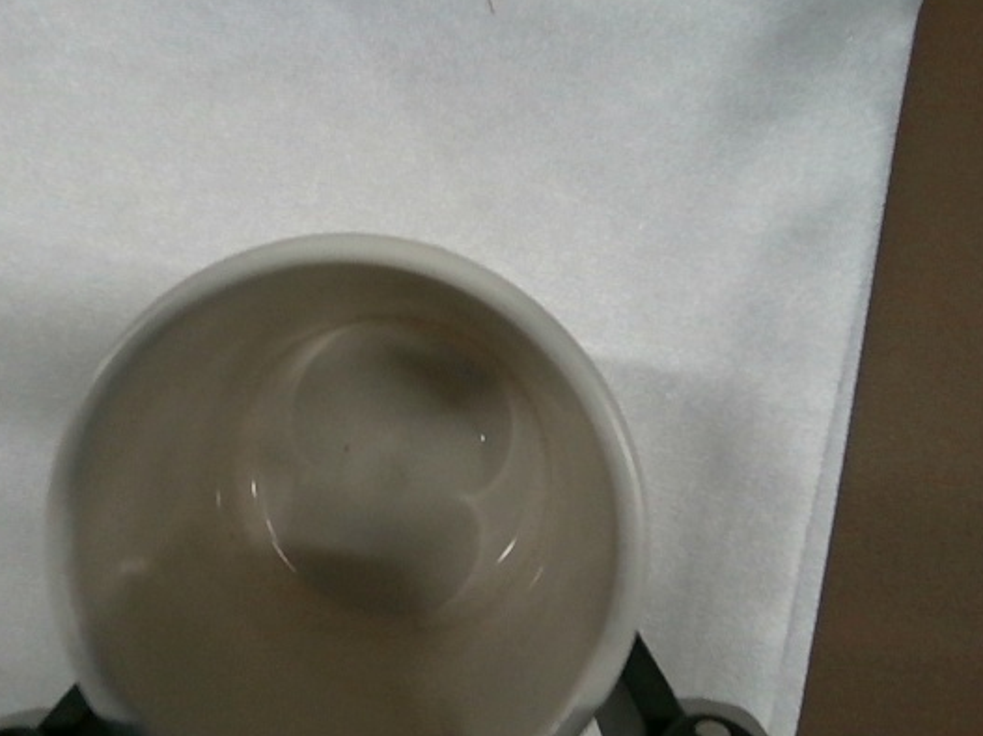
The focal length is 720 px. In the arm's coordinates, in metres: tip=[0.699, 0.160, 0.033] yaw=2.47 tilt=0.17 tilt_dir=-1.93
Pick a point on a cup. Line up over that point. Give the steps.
Cup: pixel (347, 530)
Going straight down, the gripper lands at: (392, 599)
Offset right in the image: about -0.012 m
Offset up in the image: about 0.018 m
Image right, in the arm's axes = (cos(yaw), sin(yaw)) = (cos(2.47), sin(2.47)) = (-0.783, 0.622)
Image up, in the arm's axes = (-sin(yaw), cos(yaw)) = (-0.622, -0.783)
Move = offset right * image right + offset up * image up = -0.012 * (-0.783, 0.622) + 0.018 * (-0.622, -0.783) = (-0.002, -0.022) m
Goal = tip + move = (0.699, 0.160) + (-0.002, -0.022) = (0.697, 0.138) m
Length of the move = sqrt((-0.002)^2 + (-0.022)^2) = 0.022 m
Lined up before the move (within 0.02 m)? 0.022 >= 0.02, so no
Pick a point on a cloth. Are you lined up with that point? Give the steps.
Cloth: pixel (631, 112)
Going straight down, the gripper lands at: (392, 599)
Offset right in the image: about 0.065 m
Offset up in the image: about 0.127 m
Image right, in the arm's axes = (cos(yaw), sin(yaw)) = (cos(2.47), sin(2.47)) = (-0.783, 0.622)
Image up, in the arm's axes = (-sin(yaw), cos(yaw)) = (-0.622, -0.783)
Move = offset right * image right + offset up * image up = 0.065 * (-0.783, 0.622) + 0.127 * (-0.622, -0.783) = (-0.130, -0.059) m
Goal = tip + move = (0.699, 0.160) + (-0.130, -0.059) = (0.569, 0.101) m
Length of the move = sqrt((-0.130)^2 + (-0.059)^2) = 0.143 m
Lined up (within 0.02 m)? 0.143 >= 0.02, so no
